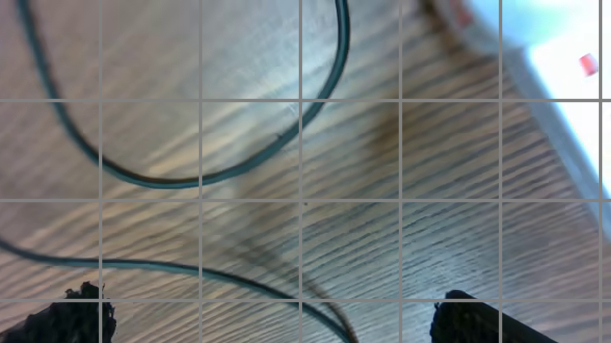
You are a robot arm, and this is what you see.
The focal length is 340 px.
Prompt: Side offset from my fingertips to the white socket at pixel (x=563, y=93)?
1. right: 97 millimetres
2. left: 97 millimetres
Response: 1

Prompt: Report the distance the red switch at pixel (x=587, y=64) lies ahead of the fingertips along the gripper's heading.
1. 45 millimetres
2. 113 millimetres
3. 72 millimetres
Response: 1

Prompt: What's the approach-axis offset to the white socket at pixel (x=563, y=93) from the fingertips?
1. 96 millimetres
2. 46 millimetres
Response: 2

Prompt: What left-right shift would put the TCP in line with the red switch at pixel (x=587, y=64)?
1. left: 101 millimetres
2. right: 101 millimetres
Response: 2

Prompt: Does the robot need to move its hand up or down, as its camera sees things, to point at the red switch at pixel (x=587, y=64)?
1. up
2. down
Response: 1

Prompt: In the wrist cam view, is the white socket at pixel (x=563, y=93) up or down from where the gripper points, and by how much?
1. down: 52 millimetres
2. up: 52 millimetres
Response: 2

